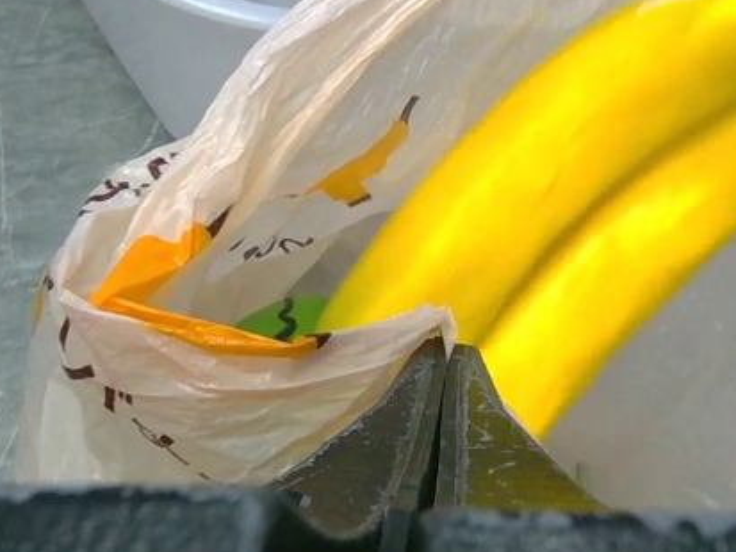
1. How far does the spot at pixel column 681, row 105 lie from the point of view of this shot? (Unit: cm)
Approximately 17 cm.
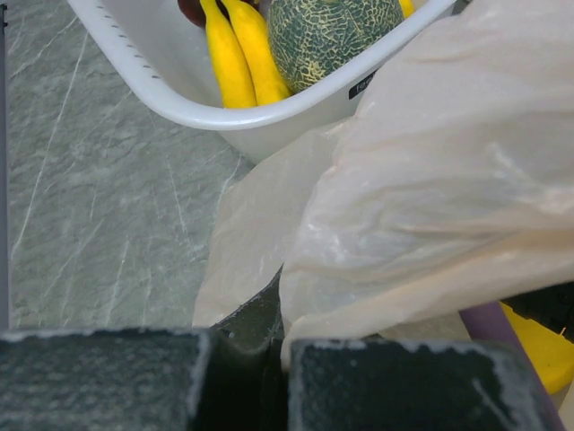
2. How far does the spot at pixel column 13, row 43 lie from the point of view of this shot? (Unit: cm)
Approximately 52 cm.
